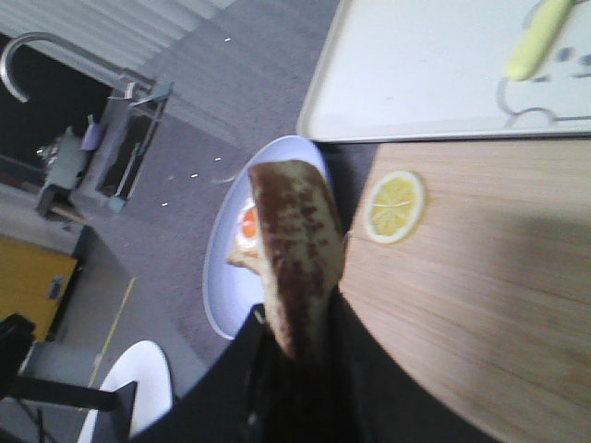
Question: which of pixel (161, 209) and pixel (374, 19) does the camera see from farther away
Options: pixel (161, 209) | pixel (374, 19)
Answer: pixel (161, 209)

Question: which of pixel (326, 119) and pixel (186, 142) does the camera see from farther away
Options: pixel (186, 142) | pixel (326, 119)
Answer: pixel (186, 142)

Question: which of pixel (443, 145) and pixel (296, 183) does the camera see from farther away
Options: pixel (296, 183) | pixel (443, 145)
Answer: pixel (443, 145)

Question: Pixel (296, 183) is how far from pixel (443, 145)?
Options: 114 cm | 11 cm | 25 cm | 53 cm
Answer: 25 cm

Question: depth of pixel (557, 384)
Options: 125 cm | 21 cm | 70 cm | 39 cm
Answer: 21 cm

